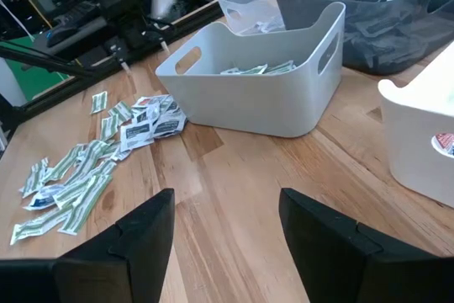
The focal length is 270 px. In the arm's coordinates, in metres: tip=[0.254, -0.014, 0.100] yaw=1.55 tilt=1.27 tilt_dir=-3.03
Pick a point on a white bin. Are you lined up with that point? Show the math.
White bin: pixel (427, 134)
Going straight down, the gripper lands: below the picture
Error right in the picture ≈ 0.108 m
Error up in the picture ≈ 0.055 m
Picture right, in the arm's axes = (cos(yaw), sin(yaw)) = (cos(1.55), sin(1.55)) = (0.021, 1.000)
Picture up, in the arm's axes = (-sin(yaw), cos(yaw)) = (-1.000, 0.021)
Move = error right × picture right + error up × picture up = 0.108 × (0.021, 1.000) + 0.055 × (-1.000, 0.021) = (-0.053, 0.109) m
Goal = tip + move = (0.254, -0.014) + (-0.053, 0.109) = (0.201, 0.095) m
Distance to move = √((-0.053)² + 0.109²) = 0.121 m
Lined up (within 0.02 m)? 0.121 ≥ 0.02, so no
